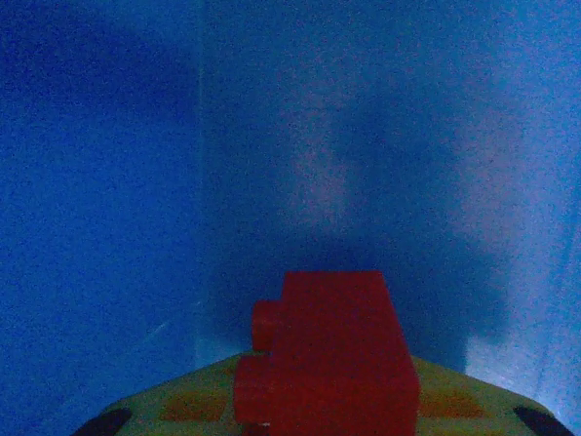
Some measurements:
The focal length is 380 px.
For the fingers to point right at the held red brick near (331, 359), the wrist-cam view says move up.
